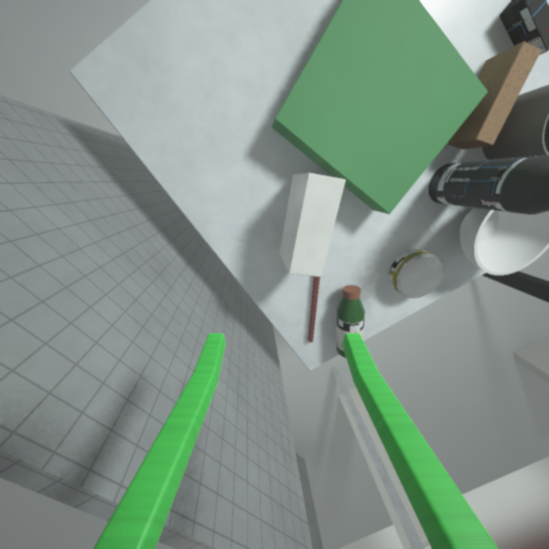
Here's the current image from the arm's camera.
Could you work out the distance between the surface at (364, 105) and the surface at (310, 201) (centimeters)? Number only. 14
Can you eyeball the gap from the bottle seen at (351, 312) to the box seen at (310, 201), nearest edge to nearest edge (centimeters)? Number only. 9
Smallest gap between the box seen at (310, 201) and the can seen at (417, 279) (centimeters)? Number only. 16
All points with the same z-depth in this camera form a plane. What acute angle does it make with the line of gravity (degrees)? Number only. 66
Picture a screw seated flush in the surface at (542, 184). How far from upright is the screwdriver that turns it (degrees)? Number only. 65
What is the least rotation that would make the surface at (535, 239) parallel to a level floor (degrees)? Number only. 73
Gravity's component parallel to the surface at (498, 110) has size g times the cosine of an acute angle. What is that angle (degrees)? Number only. 90
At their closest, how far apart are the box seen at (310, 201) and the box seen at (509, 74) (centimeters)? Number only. 20
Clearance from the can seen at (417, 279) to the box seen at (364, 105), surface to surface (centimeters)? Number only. 10
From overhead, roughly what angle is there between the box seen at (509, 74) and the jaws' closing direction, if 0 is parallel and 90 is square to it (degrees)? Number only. 77
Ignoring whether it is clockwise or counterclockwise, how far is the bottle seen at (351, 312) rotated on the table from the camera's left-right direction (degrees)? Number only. 84
